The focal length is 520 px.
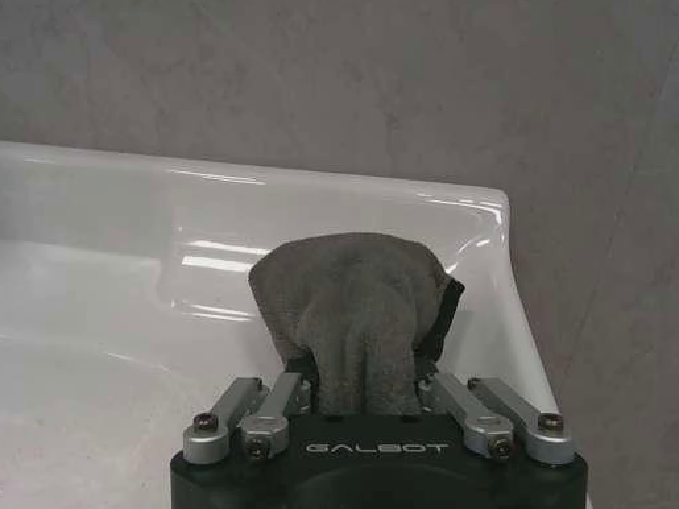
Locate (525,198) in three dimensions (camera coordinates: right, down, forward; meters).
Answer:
(0.125, -0.038, 0.346)

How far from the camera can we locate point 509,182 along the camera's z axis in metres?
0.342

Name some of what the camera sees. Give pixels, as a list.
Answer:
- towel [354,309]

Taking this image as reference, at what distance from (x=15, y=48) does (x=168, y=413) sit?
0.261 metres

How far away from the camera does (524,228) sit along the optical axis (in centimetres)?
35.6

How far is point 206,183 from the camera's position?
1.118ft

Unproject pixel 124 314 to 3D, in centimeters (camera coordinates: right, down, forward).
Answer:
(-13.3, 3.7, 31.6)

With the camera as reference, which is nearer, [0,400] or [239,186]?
[0,400]

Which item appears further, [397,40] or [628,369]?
[628,369]

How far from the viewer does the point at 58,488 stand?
9.42 inches

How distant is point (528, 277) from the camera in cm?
37.3

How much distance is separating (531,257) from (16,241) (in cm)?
36.9

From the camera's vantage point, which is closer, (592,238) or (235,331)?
(235,331)

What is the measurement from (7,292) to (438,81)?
11.96 inches

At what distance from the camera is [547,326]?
39.1 centimetres

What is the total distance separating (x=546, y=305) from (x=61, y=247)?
1.160ft

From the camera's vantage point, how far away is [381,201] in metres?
0.332

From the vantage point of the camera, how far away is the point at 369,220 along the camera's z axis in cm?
33.1
